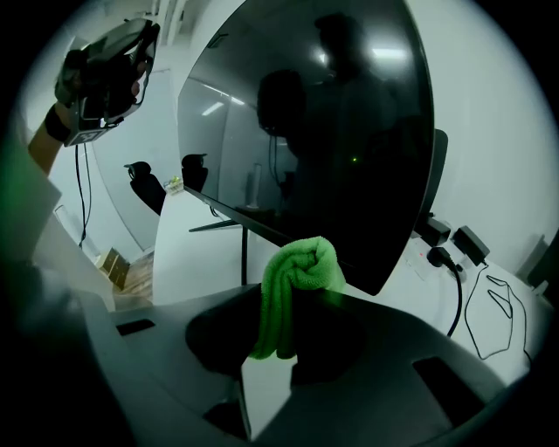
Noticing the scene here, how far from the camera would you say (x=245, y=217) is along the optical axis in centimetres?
17.5

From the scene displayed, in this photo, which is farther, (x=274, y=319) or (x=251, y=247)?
(x=251, y=247)

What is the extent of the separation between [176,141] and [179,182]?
98.1 centimetres

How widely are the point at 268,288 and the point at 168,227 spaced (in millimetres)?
558

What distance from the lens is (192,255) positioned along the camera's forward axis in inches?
11.58

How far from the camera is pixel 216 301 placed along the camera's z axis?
6.1 cm

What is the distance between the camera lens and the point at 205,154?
0.713ft

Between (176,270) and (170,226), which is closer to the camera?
(176,270)

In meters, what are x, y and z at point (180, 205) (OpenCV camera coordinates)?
(-0.560, -0.088, 0.635)

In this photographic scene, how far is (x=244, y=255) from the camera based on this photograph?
0.263 meters

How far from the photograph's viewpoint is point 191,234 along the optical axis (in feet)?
1.221

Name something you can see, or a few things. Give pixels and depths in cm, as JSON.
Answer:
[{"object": "bunched bright green terry cloth", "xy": [295, 277], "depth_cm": 9.2}]

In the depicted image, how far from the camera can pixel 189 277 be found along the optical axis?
0.241 meters

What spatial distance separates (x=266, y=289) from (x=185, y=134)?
44.5 centimetres

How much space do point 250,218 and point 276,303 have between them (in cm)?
10.8

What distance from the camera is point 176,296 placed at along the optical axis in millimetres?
203

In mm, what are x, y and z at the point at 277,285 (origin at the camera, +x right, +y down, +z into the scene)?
(-2, 46, 90)

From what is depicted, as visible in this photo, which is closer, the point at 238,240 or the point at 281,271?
the point at 281,271
